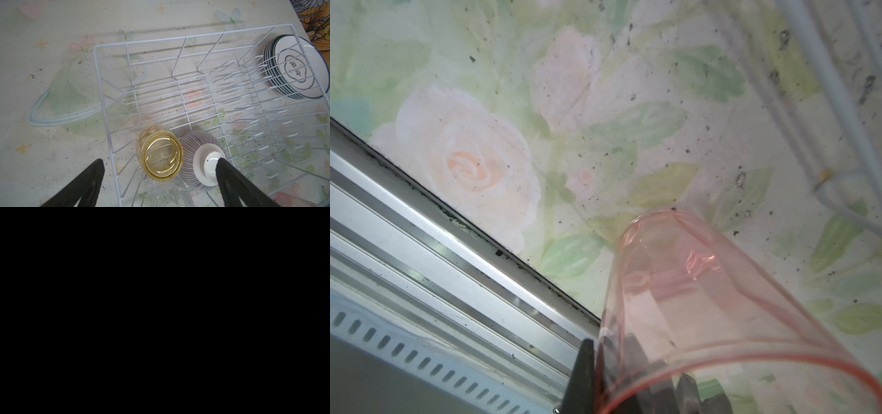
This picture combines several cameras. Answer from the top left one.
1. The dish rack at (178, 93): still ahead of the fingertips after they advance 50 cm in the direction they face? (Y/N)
N.
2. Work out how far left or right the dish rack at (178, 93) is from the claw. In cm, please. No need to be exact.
right: 5
